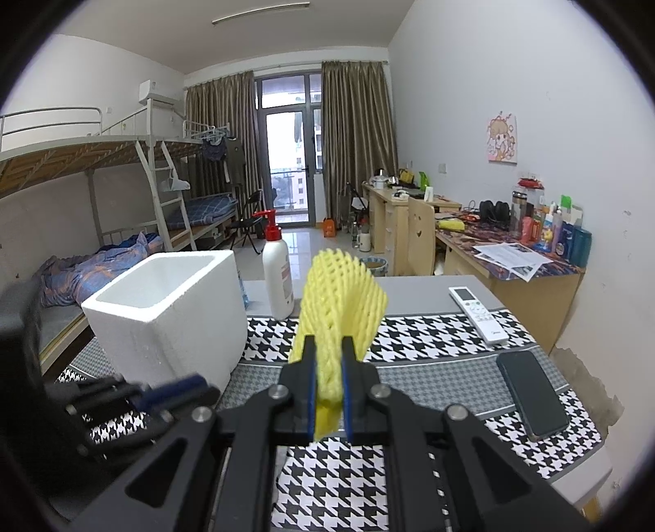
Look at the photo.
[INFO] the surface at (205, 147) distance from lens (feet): 8.0
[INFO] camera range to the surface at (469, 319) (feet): 1.4
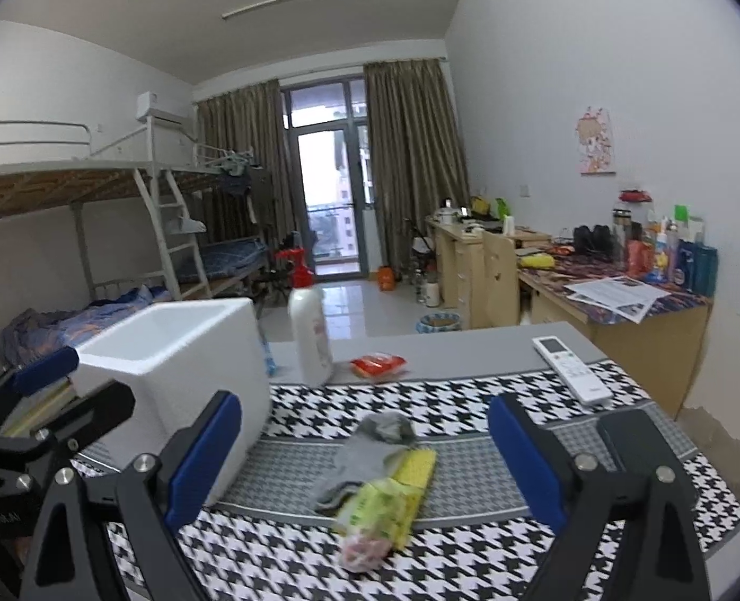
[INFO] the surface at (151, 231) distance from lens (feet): 9.3
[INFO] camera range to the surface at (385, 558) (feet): 0.6
